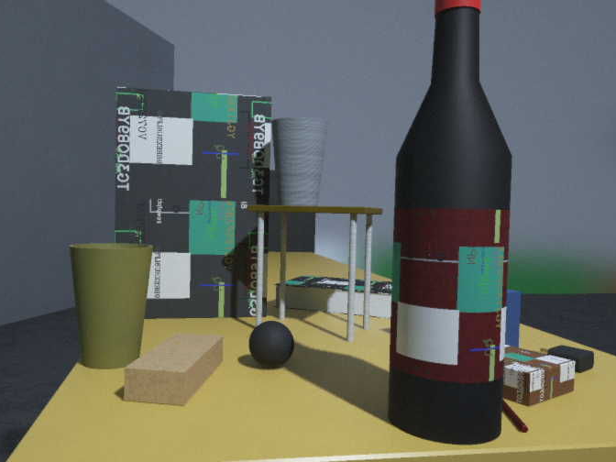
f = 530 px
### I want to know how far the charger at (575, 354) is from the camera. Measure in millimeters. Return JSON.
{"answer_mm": 522}

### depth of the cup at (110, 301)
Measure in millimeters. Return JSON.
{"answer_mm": 457}

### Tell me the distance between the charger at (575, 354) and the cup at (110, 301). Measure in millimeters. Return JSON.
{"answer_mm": 436}

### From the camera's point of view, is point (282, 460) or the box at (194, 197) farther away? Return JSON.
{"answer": "box at (194, 197)"}

